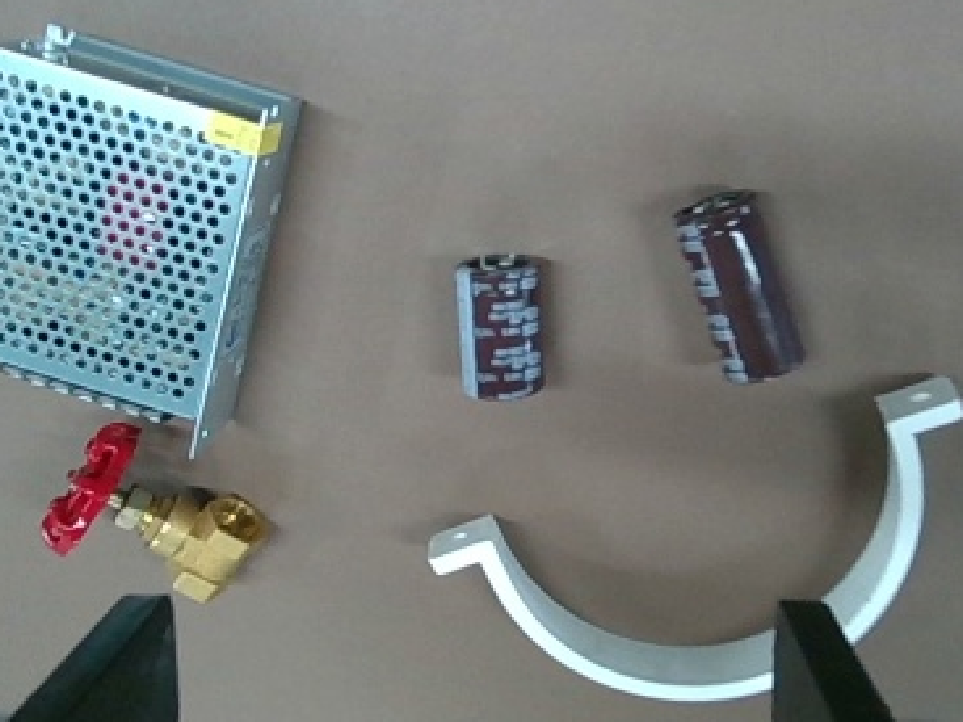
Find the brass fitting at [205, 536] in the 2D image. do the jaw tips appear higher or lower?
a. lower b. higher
a

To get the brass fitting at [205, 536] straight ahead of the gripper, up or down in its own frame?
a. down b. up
a

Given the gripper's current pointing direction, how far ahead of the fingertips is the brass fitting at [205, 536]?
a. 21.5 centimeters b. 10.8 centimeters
a

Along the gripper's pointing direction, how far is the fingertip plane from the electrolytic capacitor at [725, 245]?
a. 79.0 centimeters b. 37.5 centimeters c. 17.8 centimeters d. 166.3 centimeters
c

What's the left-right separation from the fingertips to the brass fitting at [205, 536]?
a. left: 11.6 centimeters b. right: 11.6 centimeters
a

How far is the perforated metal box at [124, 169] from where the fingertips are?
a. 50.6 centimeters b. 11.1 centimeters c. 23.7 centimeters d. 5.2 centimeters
c

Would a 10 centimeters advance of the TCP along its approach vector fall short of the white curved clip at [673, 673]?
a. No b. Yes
b

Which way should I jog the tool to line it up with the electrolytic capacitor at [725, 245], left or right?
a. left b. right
b

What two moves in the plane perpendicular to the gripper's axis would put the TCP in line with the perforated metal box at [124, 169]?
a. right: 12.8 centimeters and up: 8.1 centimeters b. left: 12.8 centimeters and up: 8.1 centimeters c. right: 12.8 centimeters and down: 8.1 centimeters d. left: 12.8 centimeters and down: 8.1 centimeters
b

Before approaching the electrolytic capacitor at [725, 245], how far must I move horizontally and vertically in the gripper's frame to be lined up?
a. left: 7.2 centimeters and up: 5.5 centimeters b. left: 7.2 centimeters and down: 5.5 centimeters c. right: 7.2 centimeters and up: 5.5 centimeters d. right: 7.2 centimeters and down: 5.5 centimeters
c

